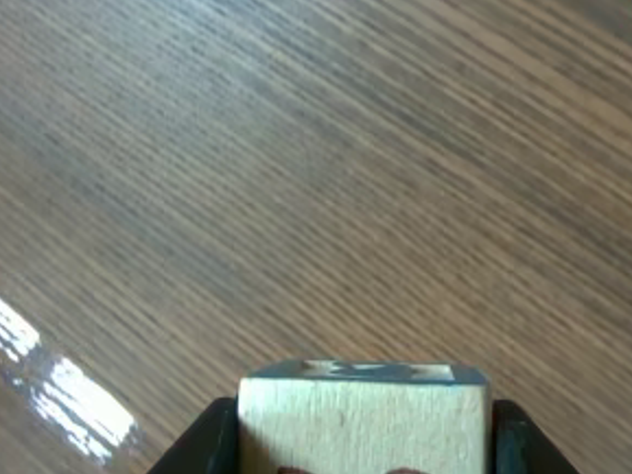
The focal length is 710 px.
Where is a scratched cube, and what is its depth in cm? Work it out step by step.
Pixel: (361, 431)
Endpoints: (239, 465), (488, 465)
Size in the image = 488 - 239 = 249 px
Real size ~ 2.9 cm
Distance from the camera = focal length * real size / size in the image = 710 * 2.9 / 249 = 8.3 cm
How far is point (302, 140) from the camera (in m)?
0.168
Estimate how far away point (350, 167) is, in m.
0.165
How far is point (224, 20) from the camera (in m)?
0.172
